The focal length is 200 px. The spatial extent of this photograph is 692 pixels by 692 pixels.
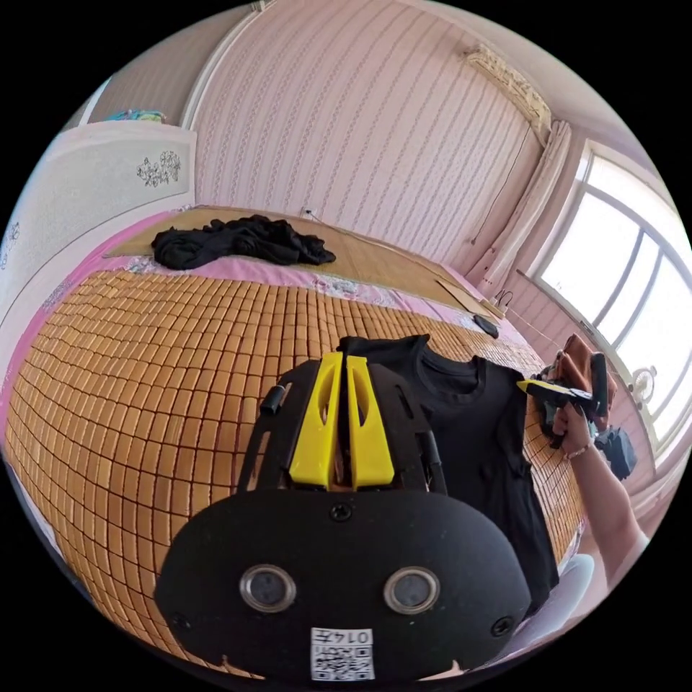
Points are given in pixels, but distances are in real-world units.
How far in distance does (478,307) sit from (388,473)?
1.520 metres

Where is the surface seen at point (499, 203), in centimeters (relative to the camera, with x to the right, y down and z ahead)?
(166.4, -163.8, 147.9)

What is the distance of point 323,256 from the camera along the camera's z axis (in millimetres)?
786

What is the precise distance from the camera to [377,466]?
6.3 cm

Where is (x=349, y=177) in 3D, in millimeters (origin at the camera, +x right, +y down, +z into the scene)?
(8, -1376, 1245)

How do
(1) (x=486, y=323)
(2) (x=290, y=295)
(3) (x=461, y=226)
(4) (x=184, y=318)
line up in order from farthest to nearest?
(3) (x=461, y=226)
(1) (x=486, y=323)
(2) (x=290, y=295)
(4) (x=184, y=318)

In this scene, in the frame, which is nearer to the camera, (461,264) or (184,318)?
(184,318)

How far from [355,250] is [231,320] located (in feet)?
3.076

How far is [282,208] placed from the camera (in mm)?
1320

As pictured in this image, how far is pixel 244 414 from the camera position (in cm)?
27.3

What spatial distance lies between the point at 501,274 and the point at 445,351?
203.8cm

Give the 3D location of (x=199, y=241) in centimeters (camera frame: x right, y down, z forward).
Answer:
(-50.2, -37.3, 50.6)

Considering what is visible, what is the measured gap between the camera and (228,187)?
107.7 cm

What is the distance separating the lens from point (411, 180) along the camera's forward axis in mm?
1315

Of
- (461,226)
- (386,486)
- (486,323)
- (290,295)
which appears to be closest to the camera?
(386,486)

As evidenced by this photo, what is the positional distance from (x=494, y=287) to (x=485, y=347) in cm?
166.1

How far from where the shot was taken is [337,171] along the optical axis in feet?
3.901

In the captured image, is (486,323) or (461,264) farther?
(461,264)

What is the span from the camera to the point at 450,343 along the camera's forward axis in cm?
67.4

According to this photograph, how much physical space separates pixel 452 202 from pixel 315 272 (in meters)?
1.787

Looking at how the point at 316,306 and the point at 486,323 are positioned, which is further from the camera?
the point at 486,323

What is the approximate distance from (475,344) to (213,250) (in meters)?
1.054

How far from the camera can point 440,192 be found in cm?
141.4
